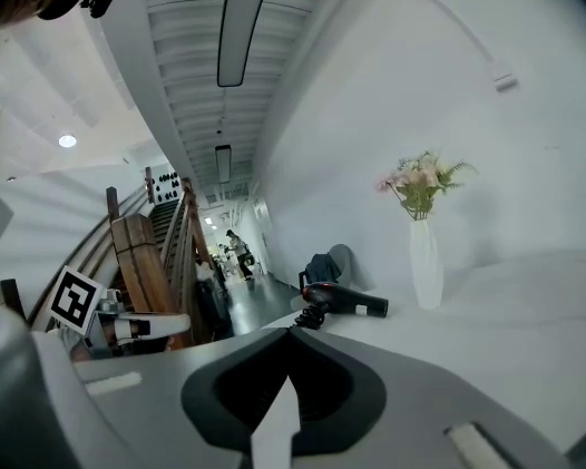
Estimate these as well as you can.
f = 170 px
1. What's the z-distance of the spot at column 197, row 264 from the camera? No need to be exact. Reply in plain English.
Its depth is about 207 cm.
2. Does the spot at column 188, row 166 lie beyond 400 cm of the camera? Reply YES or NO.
NO
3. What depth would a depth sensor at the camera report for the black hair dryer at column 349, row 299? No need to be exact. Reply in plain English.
39 cm from the camera.
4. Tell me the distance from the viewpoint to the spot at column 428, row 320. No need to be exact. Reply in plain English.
Close to 28 cm.
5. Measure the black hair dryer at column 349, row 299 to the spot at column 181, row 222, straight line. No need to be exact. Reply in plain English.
About 200 cm.
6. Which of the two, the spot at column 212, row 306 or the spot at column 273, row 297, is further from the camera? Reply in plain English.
It's the spot at column 273, row 297.
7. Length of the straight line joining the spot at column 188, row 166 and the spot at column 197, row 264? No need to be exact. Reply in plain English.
145 cm or so.
